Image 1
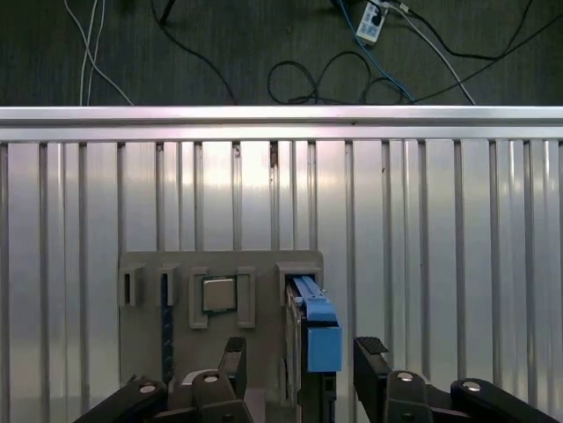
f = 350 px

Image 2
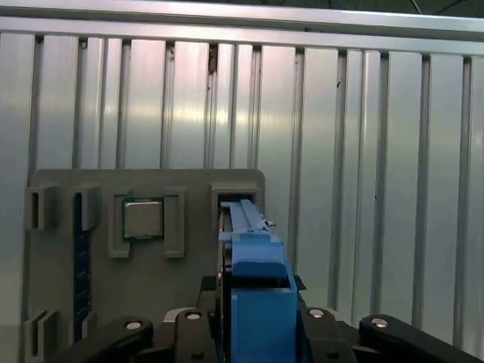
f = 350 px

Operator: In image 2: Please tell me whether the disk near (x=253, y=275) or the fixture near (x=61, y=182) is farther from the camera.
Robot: The fixture
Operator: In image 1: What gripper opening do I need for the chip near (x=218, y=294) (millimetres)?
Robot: 32mm
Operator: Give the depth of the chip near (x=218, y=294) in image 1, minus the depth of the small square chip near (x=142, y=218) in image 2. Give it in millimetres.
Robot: 48mm
